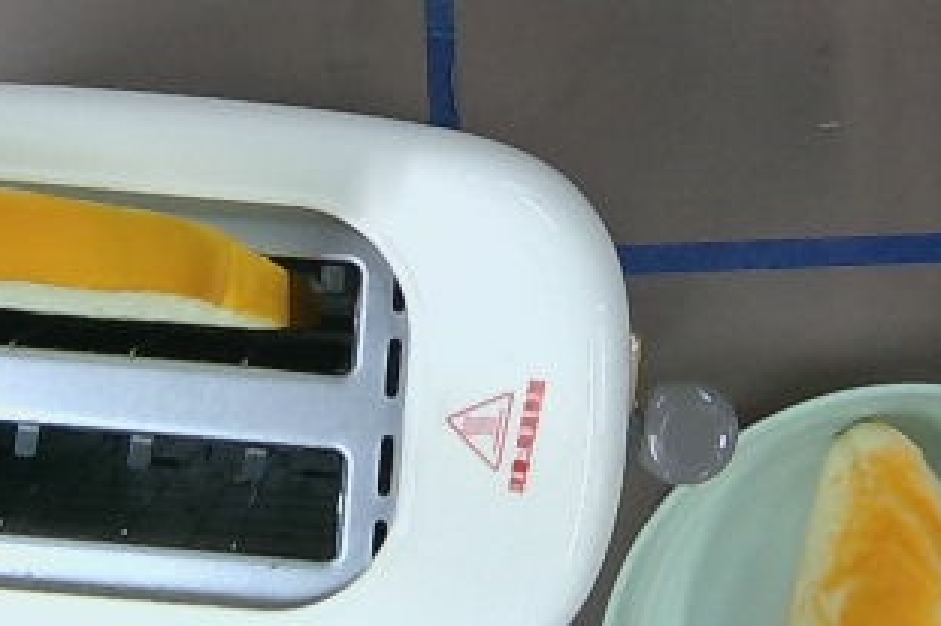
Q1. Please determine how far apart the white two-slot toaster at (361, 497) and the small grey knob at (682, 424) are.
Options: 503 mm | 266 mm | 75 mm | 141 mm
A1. 75 mm

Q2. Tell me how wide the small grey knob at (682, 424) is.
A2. 23 mm

